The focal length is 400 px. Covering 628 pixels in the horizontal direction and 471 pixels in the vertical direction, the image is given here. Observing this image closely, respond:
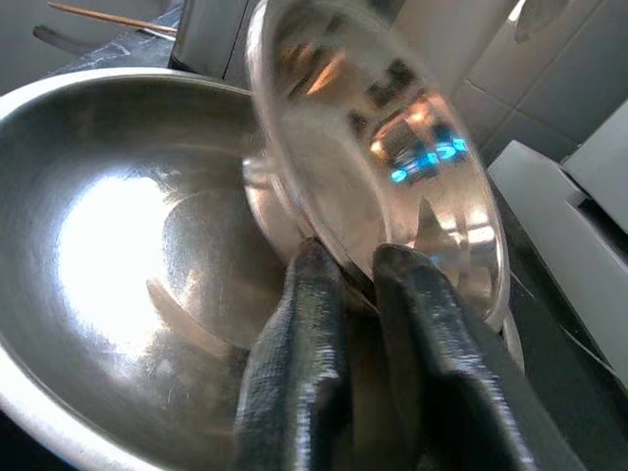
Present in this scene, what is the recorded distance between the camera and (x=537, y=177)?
414 mm

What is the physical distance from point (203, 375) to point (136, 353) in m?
0.020

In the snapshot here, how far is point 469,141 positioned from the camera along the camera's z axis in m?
0.181

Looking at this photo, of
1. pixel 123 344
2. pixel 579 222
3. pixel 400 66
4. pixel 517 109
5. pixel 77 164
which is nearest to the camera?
pixel 123 344

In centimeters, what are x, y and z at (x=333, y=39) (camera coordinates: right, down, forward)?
(0.7, -7.7, 15.4)

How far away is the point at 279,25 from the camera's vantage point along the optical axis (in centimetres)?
12.6

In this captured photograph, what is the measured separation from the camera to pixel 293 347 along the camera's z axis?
62 mm

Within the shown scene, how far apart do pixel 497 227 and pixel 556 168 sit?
11.32 inches

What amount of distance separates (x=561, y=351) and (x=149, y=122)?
267 millimetres

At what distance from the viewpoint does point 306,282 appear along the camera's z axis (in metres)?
0.076

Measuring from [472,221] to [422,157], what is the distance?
0.037m

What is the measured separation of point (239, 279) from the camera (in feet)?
0.485

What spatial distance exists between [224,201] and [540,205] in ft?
1.148

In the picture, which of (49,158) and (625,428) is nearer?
(49,158)

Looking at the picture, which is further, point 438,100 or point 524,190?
point 524,190

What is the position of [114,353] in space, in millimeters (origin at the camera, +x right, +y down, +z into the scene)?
(-55, 33, 108)

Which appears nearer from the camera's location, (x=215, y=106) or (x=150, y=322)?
(x=150, y=322)

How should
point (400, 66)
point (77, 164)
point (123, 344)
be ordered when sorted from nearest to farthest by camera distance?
point (123, 344) < point (77, 164) < point (400, 66)

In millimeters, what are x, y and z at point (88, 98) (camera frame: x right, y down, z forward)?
(-80, -48, 138)

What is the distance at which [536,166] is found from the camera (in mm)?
421

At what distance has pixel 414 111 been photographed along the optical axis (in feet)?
0.590

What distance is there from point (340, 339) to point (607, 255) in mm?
345

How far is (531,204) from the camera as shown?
407 millimetres
